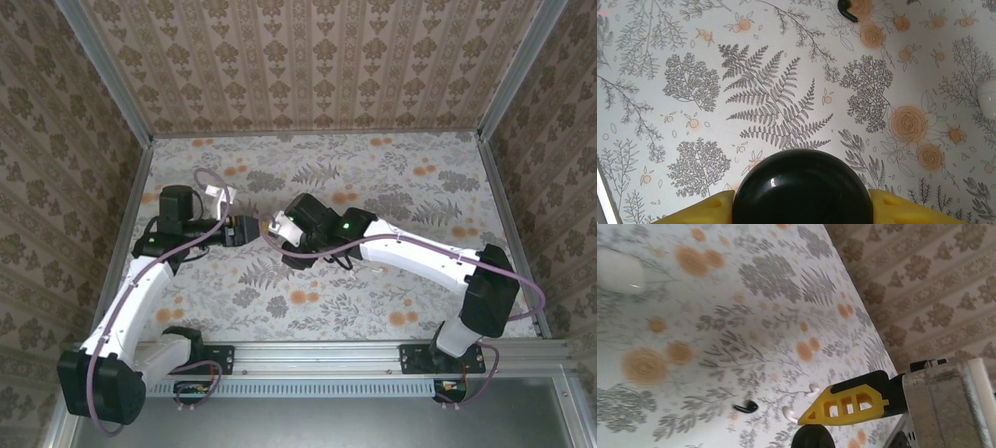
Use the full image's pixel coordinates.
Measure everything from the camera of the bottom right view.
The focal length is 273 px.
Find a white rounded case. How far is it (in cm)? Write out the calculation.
Pixel: (618, 269)
Edges: (621, 253), (621, 293)
Apparent span = 293 - 253 = 40 px
Actual span ≈ 4.3 cm
Distance from the camera = focal length * actual span / apparent span = 273 * 4.3 / 40 = 29.3 cm
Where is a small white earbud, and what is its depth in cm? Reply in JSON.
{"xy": [789, 413], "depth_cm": 41.1}
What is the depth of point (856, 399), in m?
0.172
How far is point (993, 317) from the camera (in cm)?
67.5
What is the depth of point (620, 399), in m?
0.254
